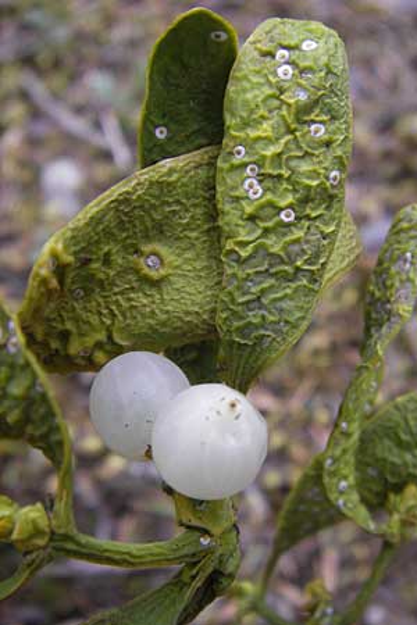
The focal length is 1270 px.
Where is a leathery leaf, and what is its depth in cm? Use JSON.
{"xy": [188, 120], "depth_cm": 10.6}
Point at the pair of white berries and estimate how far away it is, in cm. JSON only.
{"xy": [178, 425], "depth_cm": 9.3}
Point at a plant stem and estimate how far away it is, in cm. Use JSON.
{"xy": [131, 550], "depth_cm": 9.8}
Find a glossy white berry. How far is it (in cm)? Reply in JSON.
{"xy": [209, 442], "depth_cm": 9.2}
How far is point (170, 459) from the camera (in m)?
0.09
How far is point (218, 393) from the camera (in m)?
0.09
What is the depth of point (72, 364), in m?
0.10
